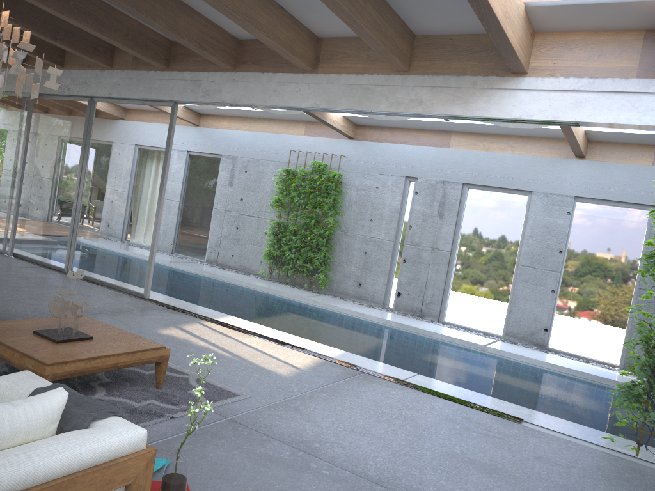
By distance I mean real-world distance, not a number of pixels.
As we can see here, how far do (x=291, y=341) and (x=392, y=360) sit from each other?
1.26 meters

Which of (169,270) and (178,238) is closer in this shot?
(169,270)

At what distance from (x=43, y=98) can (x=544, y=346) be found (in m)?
9.06

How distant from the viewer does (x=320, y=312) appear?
948cm

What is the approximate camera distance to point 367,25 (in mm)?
4927

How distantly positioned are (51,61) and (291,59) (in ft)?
15.2

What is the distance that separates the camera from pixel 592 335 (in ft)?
28.7

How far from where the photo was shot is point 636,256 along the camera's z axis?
27.8ft

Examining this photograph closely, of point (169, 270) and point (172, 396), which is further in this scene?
point (169, 270)

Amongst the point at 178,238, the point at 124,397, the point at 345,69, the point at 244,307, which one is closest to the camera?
the point at 124,397

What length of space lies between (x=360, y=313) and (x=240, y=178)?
4573mm

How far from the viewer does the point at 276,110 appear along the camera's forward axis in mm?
10563

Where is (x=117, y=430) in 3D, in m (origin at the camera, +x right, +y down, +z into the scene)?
(-0.90, 0.80, 2.44)

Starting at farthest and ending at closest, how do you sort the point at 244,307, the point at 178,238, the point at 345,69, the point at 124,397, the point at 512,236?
the point at 178,238
the point at 512,236
the point at 244,307
the point at 345,69
the point at 124,397

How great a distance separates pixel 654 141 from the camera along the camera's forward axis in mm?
8265

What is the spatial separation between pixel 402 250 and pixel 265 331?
411 centimetres

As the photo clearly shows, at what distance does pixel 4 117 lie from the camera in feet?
32.0

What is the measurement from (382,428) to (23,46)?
11.9 ft

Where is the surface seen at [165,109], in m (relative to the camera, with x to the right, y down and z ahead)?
(-2.24, -1.89, 7.83)

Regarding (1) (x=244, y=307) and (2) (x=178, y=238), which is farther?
(2) (x=178, y=238)

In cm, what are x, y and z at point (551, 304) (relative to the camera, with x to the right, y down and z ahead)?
(356, 94, 900)

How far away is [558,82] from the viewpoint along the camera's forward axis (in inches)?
197

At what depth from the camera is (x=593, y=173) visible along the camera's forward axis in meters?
8.76
